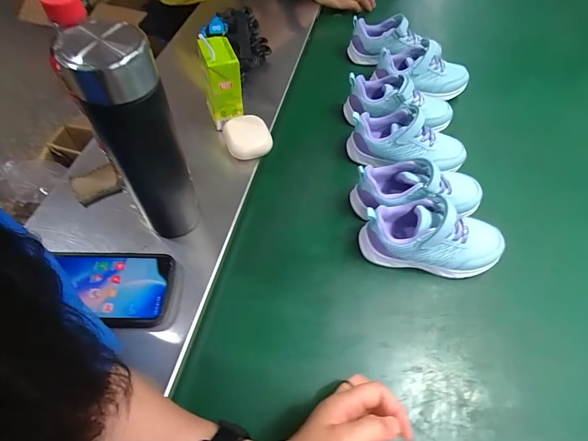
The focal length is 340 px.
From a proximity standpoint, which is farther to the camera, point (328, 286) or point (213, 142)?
point (213, 142)

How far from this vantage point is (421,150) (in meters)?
0.484

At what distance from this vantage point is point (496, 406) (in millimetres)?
352

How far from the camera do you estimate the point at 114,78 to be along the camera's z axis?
24.2 cm

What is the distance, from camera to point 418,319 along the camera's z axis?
397 millimetres

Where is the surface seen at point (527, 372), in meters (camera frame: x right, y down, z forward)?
(0.260, 0.168, 0.378)

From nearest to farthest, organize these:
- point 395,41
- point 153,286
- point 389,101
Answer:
point 153,286 → point 389,101 → point 395,41

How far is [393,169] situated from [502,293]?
0.681 ft

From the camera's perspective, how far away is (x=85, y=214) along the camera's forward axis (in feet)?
1.417

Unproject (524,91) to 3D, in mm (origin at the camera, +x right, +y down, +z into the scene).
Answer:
(465, -261, 687)

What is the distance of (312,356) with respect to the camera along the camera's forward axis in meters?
0.370

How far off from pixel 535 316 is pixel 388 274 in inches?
7.26

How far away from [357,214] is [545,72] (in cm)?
58.4

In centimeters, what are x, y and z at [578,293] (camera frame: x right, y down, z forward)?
(36.6, 9.4, 43.7)

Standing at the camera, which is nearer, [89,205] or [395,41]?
[89,205]

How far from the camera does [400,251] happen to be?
0.400 m

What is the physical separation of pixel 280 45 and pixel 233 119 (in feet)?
1.449

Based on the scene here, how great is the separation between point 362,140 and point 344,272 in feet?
0.656

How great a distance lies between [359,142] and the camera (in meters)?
0.501

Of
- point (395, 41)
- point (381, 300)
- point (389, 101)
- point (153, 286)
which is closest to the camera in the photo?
point (153, 286)

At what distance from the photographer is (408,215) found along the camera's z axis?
0.424 metres

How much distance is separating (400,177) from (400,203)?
0.046 meters
